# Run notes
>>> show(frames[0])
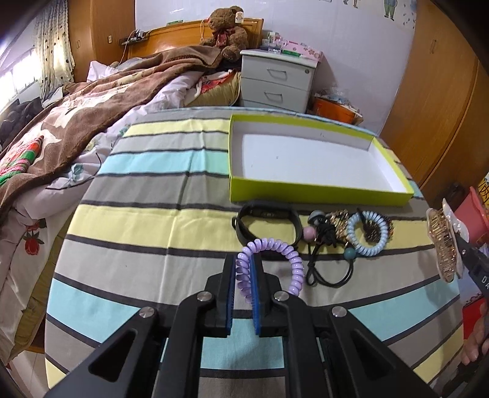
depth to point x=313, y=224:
176 mm.
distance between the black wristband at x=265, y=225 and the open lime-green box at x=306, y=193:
55 mm.
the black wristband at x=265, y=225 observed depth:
186 mm.
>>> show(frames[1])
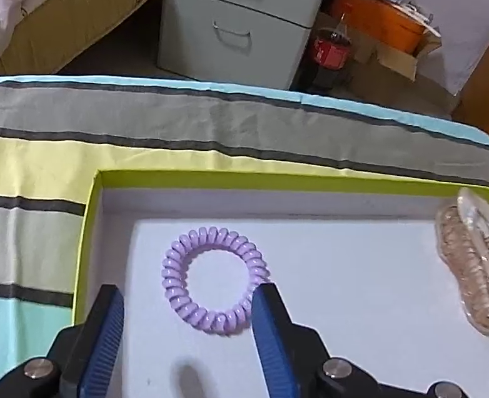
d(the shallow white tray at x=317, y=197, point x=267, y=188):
32 mm.
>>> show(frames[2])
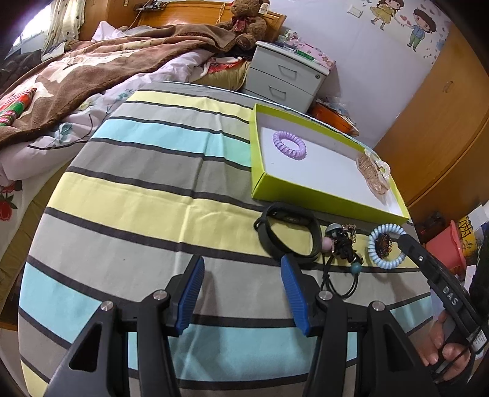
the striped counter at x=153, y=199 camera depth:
151 mm.
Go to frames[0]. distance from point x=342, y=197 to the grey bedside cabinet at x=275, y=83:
908 mm.
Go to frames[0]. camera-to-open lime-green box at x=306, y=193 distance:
190 mm.
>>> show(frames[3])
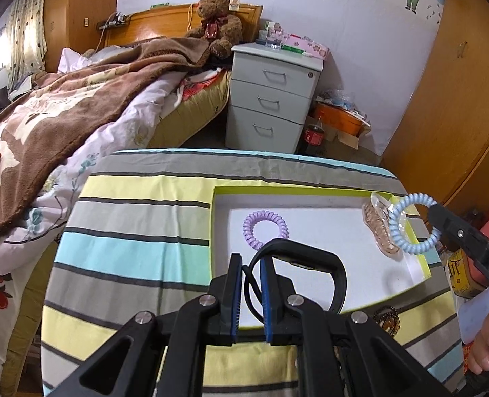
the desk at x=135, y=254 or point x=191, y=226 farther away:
Point x=191, y=226.
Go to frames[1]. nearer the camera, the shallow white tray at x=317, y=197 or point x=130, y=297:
Point x=130, y=297.
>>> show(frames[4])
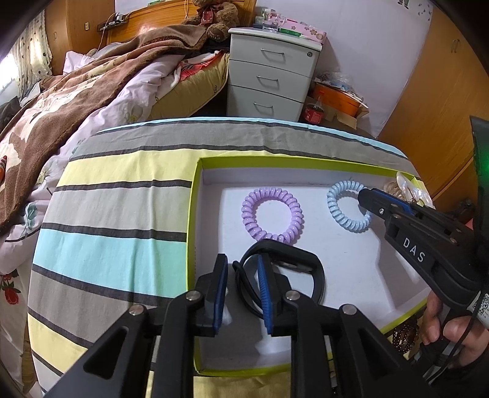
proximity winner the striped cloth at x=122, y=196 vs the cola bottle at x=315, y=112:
The striped cloth.
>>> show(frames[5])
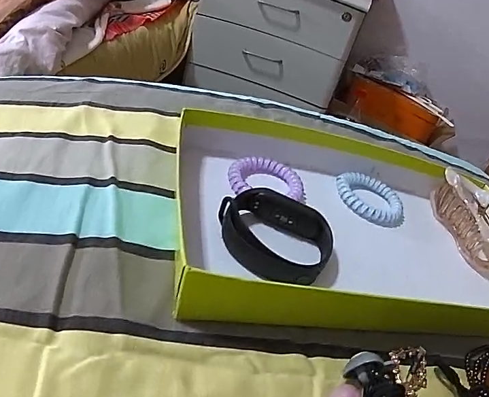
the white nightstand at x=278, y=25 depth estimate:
963 mm.
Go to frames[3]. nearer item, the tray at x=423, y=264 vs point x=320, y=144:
The tray at x=423, y=264.
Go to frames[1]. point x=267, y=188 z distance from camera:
201 mm.
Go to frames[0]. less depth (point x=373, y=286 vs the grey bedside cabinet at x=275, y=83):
Point x=373, y=286.
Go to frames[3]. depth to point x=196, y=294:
181 mm.
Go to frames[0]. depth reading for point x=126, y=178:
213 mm.
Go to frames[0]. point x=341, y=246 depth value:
176 mm.
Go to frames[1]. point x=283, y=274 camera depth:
197 mm.
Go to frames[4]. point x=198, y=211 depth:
134 mm.
